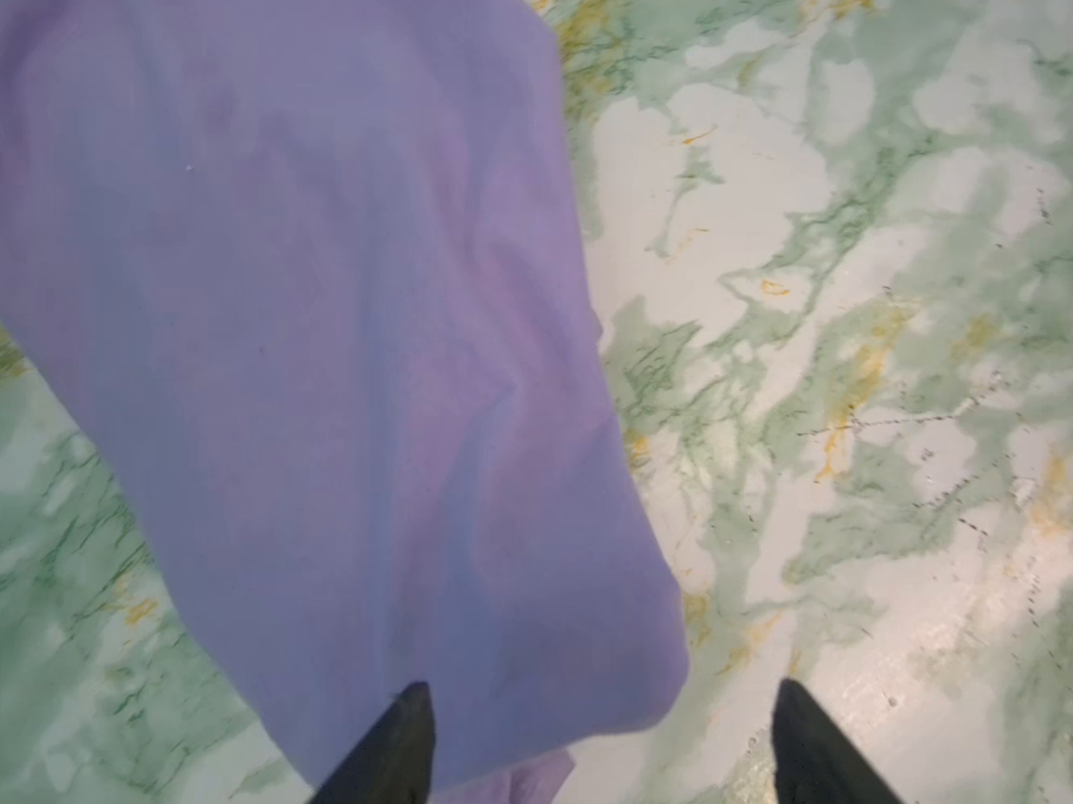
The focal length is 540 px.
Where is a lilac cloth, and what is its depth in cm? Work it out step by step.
Pixel: (297, 287)
Edges: (97, 447), (561, 105)
Span in pixels = √((561 - 97)² + (447 - 105)²) = 576 px
Actual span ≈ 20.3 cm
Distance from the camera = focal length · actual span / span in pixels = 540 · 20.3 / 576 = 19.0 cm
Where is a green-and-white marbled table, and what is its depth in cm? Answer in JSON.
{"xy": [964, 287], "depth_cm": 22.3}
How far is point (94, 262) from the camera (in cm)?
19.3
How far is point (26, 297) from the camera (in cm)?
19.7
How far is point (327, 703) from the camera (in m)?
0.169
